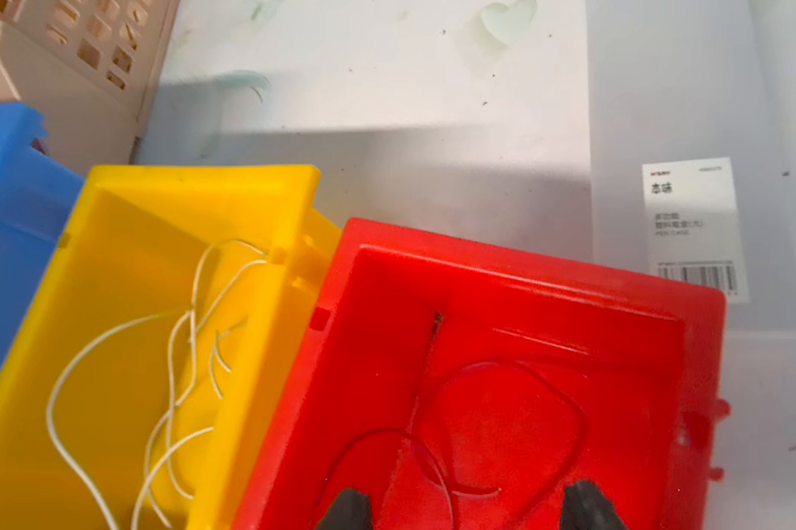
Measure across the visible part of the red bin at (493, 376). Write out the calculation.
True size ~ 12.0 cm
Opposite edges: (269, 431), (701, 516)
Size in the image = sqrt((701 - 269)**2 + (516 - 431)**2) = 440 px
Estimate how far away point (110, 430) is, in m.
0.232
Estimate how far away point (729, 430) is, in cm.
18.8
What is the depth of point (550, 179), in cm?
25.1
